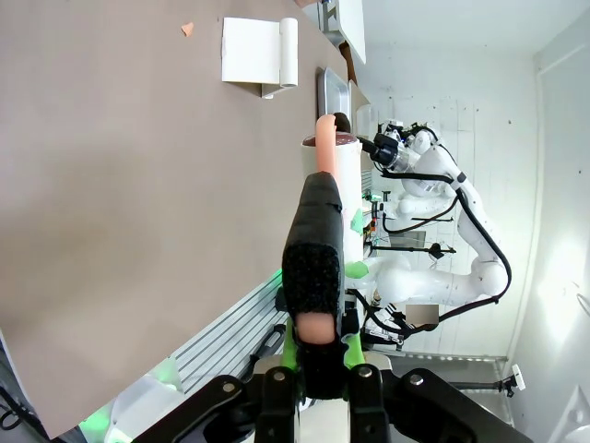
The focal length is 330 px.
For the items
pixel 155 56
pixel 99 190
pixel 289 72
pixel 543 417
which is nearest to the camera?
pixel 99 190

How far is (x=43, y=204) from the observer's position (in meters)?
0.211

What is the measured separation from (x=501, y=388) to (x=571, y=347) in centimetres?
245.6

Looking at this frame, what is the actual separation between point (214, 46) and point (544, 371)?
3.638m

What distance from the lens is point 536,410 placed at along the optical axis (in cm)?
232.3

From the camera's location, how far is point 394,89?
339.3 centimetres

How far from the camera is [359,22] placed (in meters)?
1.431

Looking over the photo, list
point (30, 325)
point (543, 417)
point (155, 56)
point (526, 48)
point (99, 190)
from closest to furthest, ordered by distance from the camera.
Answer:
1. point (30, 325)
2. point (99, 190)
3. point (155, 56)
4. point (543, 417)
5. point (526, 48)

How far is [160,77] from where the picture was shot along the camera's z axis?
0.321 m

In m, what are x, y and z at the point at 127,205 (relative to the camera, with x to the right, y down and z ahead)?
(-0.164, -0.021, 0.300)

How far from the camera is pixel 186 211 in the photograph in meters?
0.391

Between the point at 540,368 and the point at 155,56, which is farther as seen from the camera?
the point at 540,368

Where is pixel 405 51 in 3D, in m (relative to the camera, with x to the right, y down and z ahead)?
(1.239, -1.962, 3.250)

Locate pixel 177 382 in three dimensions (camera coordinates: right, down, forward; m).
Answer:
(-0.223, 0.296, 0.562)

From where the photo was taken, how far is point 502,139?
10.055 feet

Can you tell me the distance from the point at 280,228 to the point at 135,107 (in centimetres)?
41.6

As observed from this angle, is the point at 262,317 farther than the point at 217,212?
Yes

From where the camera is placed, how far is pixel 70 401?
22.6 centimetres

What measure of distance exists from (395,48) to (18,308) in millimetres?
3956

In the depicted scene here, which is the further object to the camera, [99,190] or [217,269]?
[217,269]

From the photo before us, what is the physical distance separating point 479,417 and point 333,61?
1.069 m

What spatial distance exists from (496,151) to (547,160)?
608 millimetres

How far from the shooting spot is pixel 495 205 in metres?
3.213
